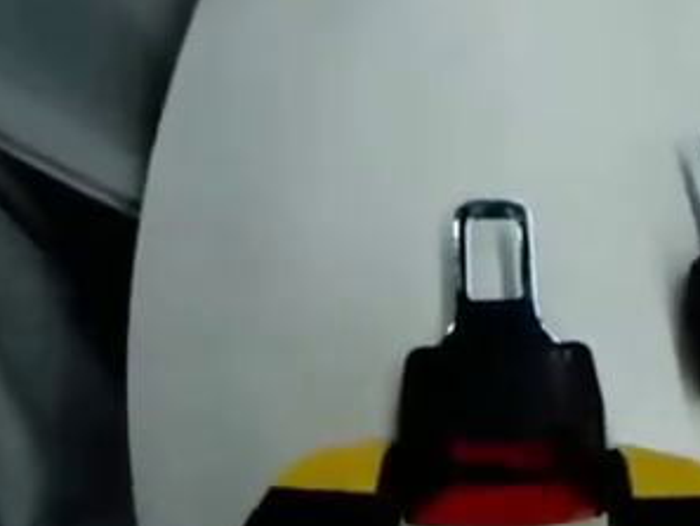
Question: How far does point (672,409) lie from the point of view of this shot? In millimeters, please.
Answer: 114 mm

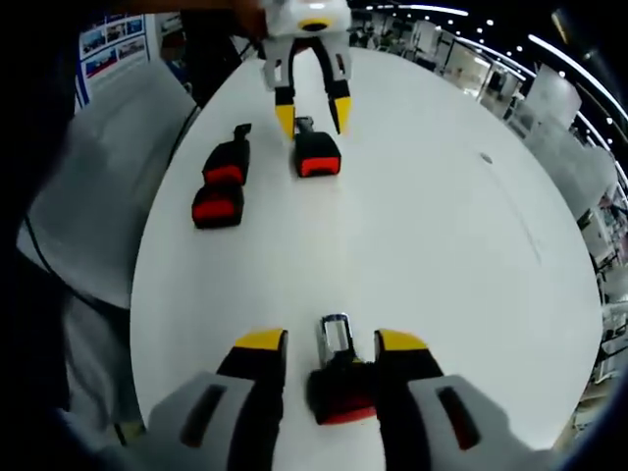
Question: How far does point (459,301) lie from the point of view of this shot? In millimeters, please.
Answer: 168 mm

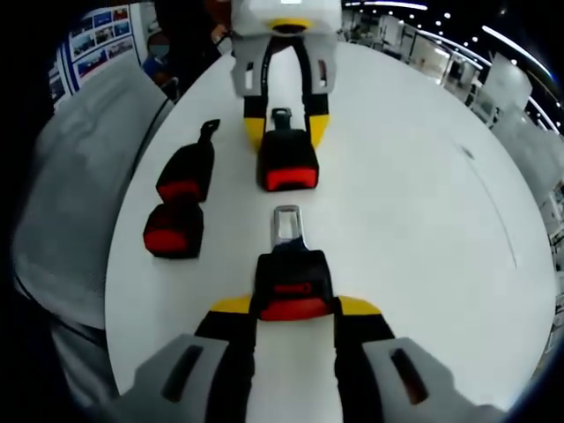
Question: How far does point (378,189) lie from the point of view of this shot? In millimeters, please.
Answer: 177 mm

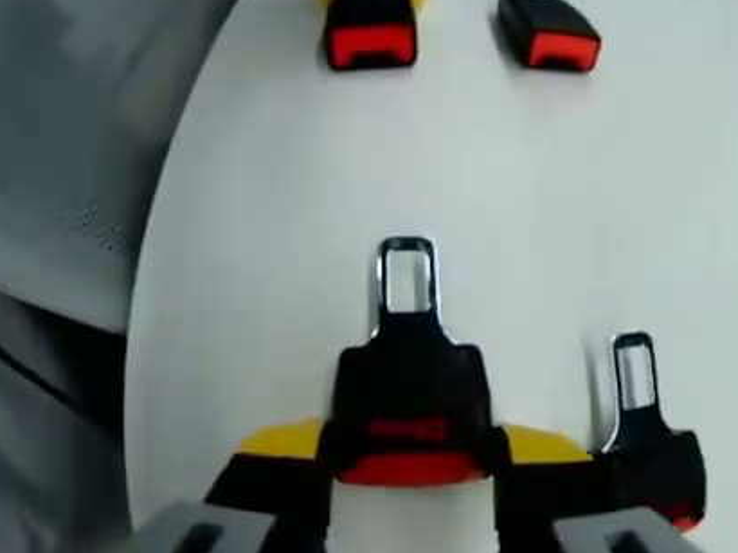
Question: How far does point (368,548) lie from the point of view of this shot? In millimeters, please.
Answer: 112 mm

